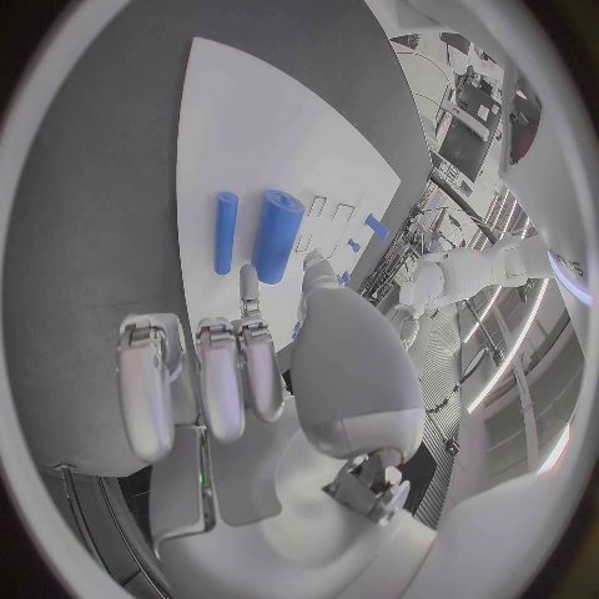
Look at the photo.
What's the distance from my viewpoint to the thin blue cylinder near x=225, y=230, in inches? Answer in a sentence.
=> Relative to the camera, the thin blue cylinder near x=225, y=230 sits at a depth of 4.3 inches.
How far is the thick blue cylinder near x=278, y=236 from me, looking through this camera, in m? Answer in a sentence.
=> The camera sees the thick blue cylinder near x=278, y=236 at a depth of 0.122 metres.
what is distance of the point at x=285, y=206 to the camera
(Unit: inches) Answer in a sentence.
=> The z-distance from the camera to the point at x=285, y=206 is 4.4 inches.
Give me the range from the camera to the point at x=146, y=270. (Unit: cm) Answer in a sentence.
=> In camera coordinates, the point at x=146, y=270 has a depth of 9.1 centimetres.
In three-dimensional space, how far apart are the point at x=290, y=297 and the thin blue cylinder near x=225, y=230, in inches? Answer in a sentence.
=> In the real scene, the point at x=290, y=297 and the thin blue cylinder near x=225, y=230 are separated by 6.5 inches, point to point.
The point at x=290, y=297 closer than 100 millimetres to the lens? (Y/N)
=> N
